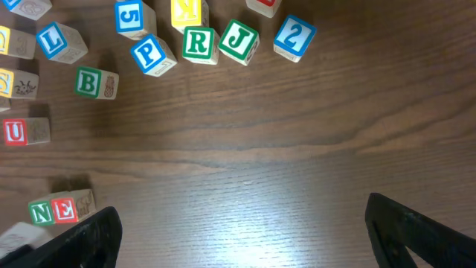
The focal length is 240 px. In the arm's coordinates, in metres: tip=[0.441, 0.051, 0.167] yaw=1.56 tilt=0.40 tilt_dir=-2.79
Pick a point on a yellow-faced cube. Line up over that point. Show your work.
Yellow-faced cube: at (190, 12)
Spot straight below the gripper: (259, 156)
Error right in the image ≈ -0.067 m
Error up in the image ≈ 0.142 m
Image right, in the arm's axes = (cos(yaw), sin(yaw)) = (cos(1.56), sin(1.56)) = (0.011, 1.000)
Image up, in the arm's axes = (-sin(yaw), cos(yaw)) = (-1.000, 0.011)
Move = error right · image right + error up · image up = -0.067 · (0.011, 1.000) + 0.142 · (-1.000, 0.011) = (-0.143, -0.065) m
Target = tip + move = (0.441, 0.051) + (-0.143, -0.065) = (0.298, -0.014) m
Length of the move = √((-0.143)² + (-0.065)²) = 0.157 m
Lined up before the move (within 0.02 m)? 0.157 ≥ 0.02, so no
